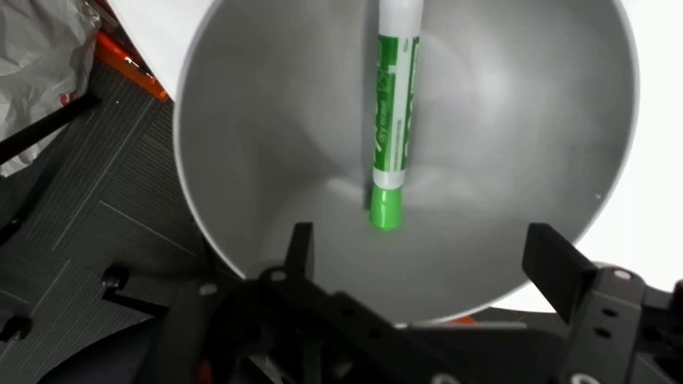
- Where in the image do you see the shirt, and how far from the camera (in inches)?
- I'd need a view that shows the shirt, and this one doesn't.
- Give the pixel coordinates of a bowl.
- (x=512, y=160)
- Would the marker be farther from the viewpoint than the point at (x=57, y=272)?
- no
